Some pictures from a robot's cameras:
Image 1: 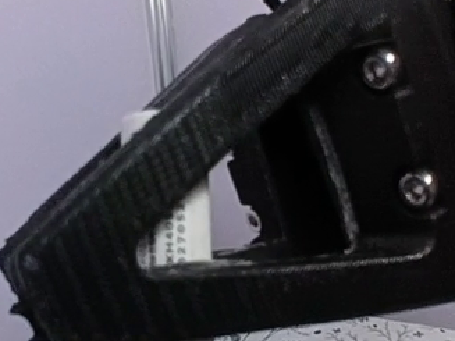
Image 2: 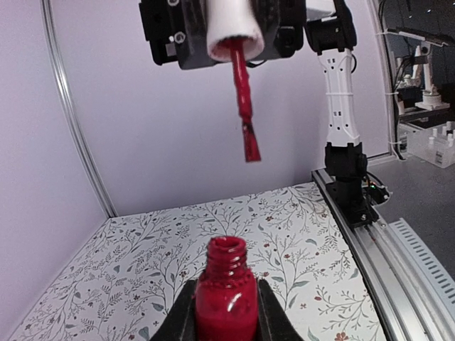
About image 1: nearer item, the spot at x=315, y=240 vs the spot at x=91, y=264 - the spot at x=91, y=264
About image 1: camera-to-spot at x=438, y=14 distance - 75 millimetres
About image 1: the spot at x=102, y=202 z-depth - 62 millimetres
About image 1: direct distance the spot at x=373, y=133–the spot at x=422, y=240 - 20 millimetres
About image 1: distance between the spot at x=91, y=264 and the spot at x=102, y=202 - 9 millimetres
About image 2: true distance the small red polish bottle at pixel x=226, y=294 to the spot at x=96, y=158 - 861 millimetres
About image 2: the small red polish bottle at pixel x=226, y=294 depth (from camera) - 61 millimetres
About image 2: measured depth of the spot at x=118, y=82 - 684 millimetres
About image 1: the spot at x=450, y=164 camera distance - 76 millimetres
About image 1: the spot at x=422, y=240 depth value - 77 millimetres
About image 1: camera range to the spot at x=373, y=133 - 79 millimetres
